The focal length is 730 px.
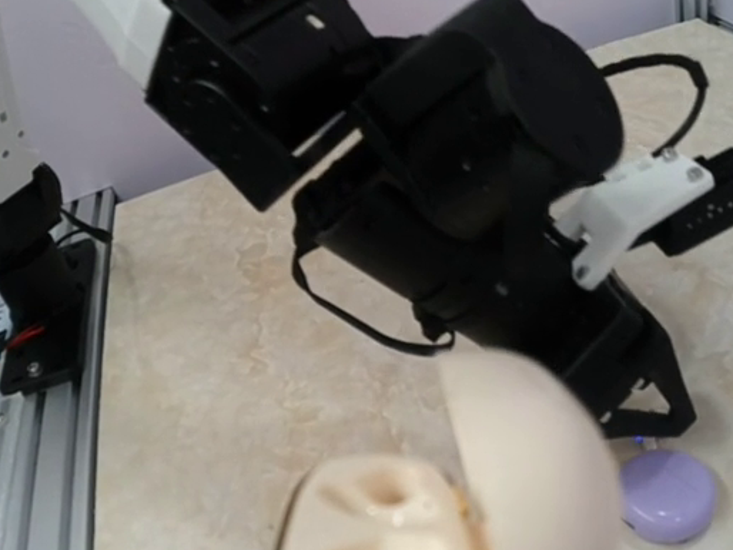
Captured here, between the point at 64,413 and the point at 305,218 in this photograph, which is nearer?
the point at 305,218

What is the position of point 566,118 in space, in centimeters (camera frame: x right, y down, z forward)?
(6.3, -4.9, 22.2)

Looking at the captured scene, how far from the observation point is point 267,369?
487mm

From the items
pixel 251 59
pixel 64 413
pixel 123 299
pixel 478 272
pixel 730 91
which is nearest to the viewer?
pixel 251 59

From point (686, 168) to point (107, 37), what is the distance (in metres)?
0.249

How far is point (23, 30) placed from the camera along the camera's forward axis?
67.8 cm

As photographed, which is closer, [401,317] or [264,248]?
[401,317]

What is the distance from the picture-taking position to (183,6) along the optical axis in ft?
0.809

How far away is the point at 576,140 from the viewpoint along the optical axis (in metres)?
0.222

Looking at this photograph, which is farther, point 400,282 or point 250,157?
point 400,282

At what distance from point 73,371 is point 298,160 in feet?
1.140

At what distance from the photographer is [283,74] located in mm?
254

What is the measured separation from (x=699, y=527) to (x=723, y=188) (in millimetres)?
154

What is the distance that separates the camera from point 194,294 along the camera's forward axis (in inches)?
22.83

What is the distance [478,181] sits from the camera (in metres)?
0.231

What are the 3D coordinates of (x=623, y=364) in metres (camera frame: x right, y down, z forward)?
(0.107, 0.037, 0.293)

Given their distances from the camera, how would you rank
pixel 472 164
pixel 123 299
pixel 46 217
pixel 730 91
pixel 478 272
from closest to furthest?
pixel 472 164, pixel 478 272, pixel 46 217, pixel 123 299, pixel 730 91

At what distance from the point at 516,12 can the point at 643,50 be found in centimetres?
60.7

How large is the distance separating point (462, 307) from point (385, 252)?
0.135 ft

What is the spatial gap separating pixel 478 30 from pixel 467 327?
128 millimetres

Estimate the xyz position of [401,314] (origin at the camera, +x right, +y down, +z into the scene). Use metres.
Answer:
(0.024, 0.027, 0.500)

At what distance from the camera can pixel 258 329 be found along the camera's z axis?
523 millimetres

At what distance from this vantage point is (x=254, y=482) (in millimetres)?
413
